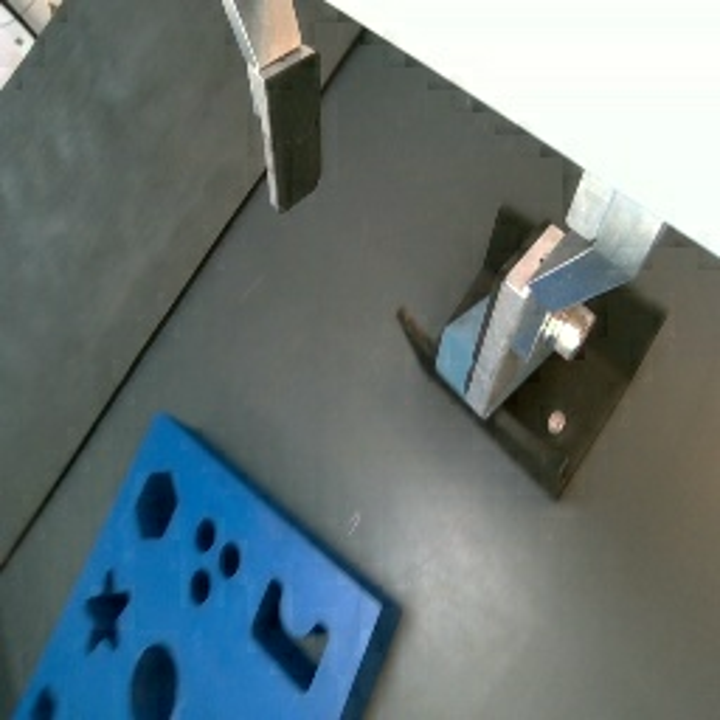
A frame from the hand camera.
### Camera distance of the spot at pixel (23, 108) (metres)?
0.407 metres

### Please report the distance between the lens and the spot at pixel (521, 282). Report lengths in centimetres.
10.3 centimetres

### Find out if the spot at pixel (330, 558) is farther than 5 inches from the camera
Yes

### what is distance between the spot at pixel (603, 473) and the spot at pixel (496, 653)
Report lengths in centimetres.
11.1 centimetres

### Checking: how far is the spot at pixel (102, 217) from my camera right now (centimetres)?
43.8 centimetres

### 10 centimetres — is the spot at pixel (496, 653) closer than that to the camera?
No

